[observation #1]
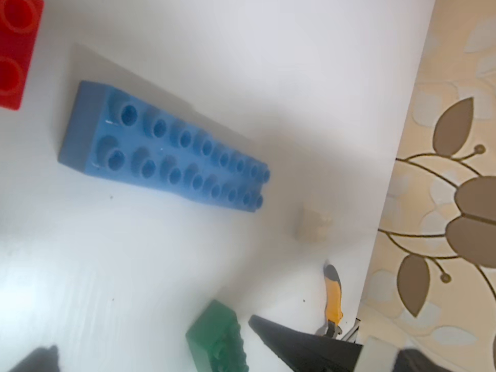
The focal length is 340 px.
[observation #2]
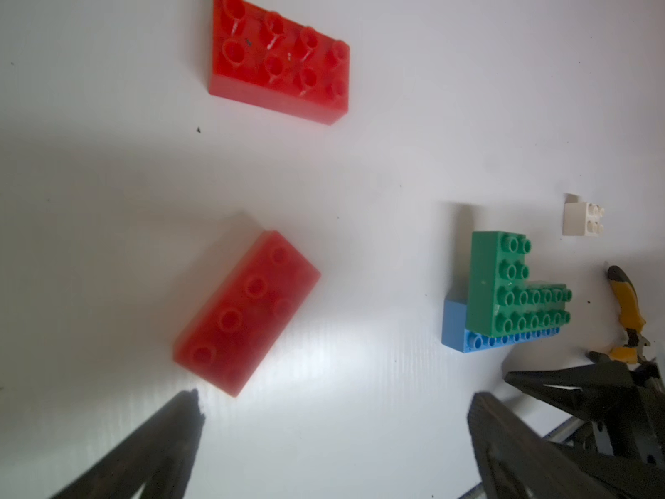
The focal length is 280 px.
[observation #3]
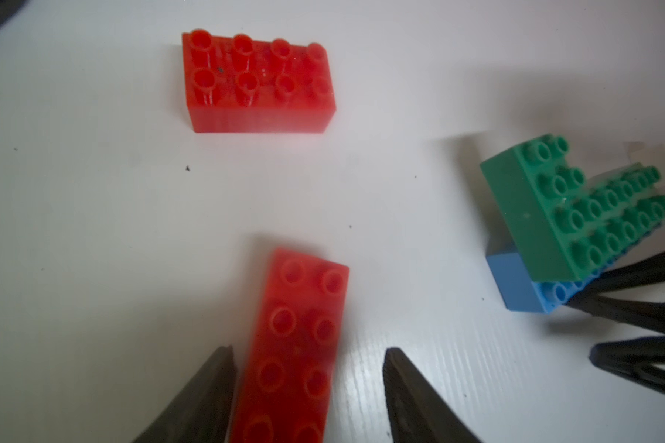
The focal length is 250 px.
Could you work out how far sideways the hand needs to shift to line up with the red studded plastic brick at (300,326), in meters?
left by 0.003 m
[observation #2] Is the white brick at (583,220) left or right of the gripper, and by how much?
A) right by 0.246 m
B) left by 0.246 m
A)
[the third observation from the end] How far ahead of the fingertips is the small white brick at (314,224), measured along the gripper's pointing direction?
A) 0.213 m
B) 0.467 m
A)
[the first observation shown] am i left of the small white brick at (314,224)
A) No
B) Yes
B)
